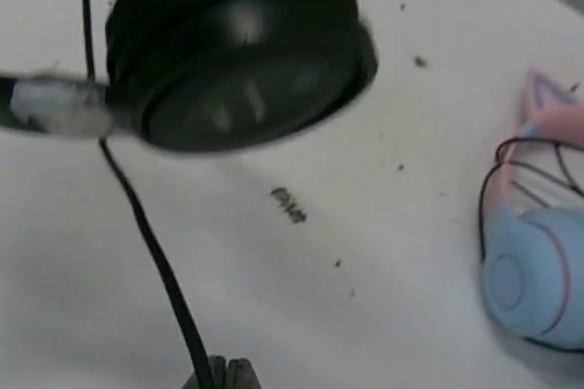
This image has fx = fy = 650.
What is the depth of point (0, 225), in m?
0.369
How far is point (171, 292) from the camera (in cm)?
37.1
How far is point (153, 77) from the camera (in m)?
0.164
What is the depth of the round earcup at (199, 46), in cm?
17.3
